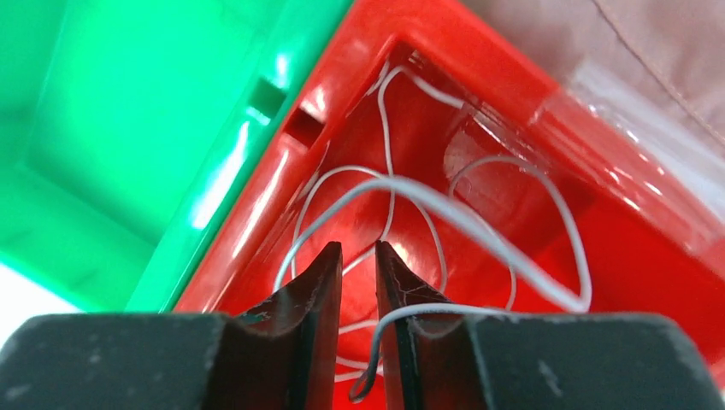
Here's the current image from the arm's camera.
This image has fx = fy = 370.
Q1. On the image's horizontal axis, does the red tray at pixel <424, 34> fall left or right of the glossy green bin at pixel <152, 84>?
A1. Right.

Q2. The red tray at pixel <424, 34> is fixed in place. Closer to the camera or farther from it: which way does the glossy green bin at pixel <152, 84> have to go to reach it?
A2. Closer.

